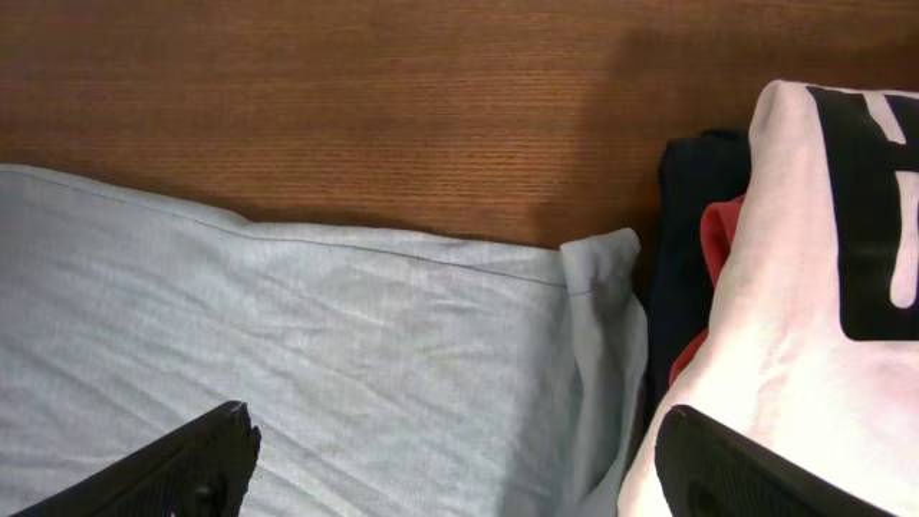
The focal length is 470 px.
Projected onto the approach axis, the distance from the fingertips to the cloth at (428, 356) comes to 0.10 m.
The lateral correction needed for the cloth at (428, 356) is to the left.
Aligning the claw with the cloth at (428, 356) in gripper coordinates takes 0.01 m to the left and 0.06 m down.
